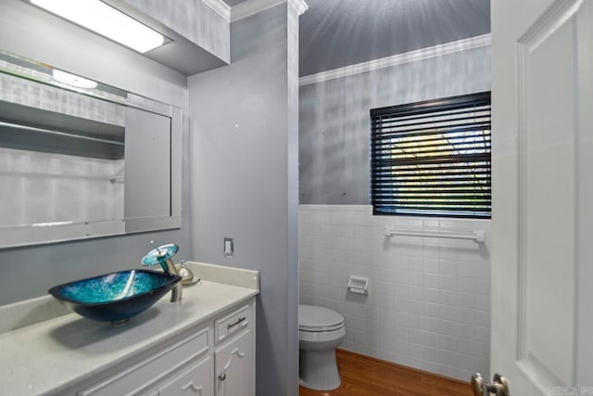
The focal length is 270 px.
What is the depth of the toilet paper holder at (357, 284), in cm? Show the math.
Edges: (346, 285), (368, 285)
Actual span: about 18.9 cm
Apparent span = 368 - 346 = 22 px
Distance = focal length * actual span / apparent span = 270 * 18.9 / 22 = 232.0 cm
